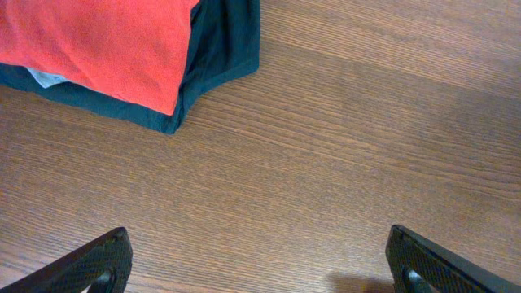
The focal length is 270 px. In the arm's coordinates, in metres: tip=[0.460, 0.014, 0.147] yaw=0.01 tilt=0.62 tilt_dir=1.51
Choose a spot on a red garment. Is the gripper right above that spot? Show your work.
Red garment: at (111, 43)
Where the gripper would land: (251, 208)
Error right in the picture ≈ -0.090 m
Error up in the picture ≈ 0.105 m
Picture right, in the arm's axes = (cos(yaw), sin(yaw)) = (cos(0.01), sin(0.01)) = (1.000, 0.010)
Picture up, in the arm's axes = (-sin(yaw), cos(yaw)) = (-0.010, 1.000)
Move = error right × picture right + error up × picture up = -0.090 × (1.000, 0.010) + 0.105 × (-0.010, 1.000) = (-0.091, 0.104) m
Goal = tip + move = (0.460, 0.014) + (-0.091, 0.104) = (0.369, 0.118) m
Length of the move = √((-0.091)² + 0.104²) = 0.138 m
Lined up (within 0.02 m)? 0.138 ≥ 0.02, so no
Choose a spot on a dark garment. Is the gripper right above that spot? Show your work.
Dark garment: at (225, 37)
Where the gripper would land: (251, 208)
Error right in the picture ≈ -0.028 m
Error up in the picture ≈ 0.161 m
Picture right, in the arm's axes = (cos(yaw), sin(yaw)) = (cos(0.01), sin(0.01)) = (1.000, 0.010)
Picture up, in the arm's axes = (-sin(yaw), cos(yaw)) = (-0.010, 1.000)
Move = error right × picture right + error up × picture up = -0.028 × (1.000, 0.010) + 0.161 × (-0.010, 1.000) = (-0.030, 0.161) m
Goal = tip + move = (0.460, 0.014) + (-0.030, 0.161) = (0.430, 0.175) m
Length of the move = √((-0.030)² + 0.161²) = 0.164 m
Lined up (within 0.02 m)? 0.164 ≥ 0.02, so no
